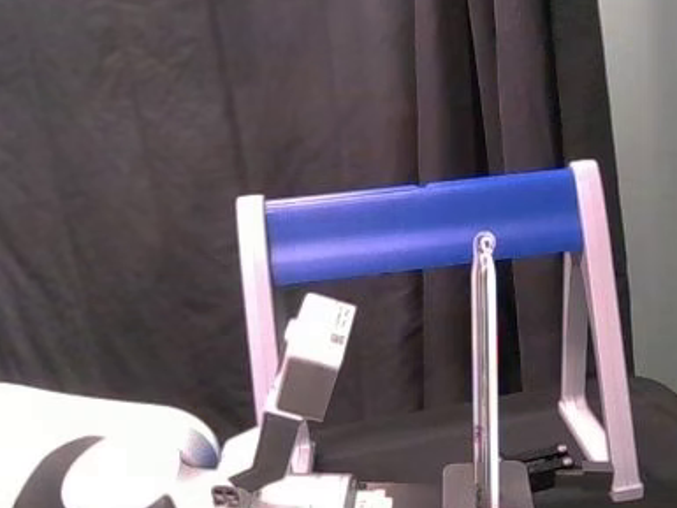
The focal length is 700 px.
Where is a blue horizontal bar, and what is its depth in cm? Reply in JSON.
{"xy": [410, 227], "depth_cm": 56.7}
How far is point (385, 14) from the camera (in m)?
1.130
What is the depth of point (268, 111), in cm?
123.9
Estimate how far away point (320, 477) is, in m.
0.387
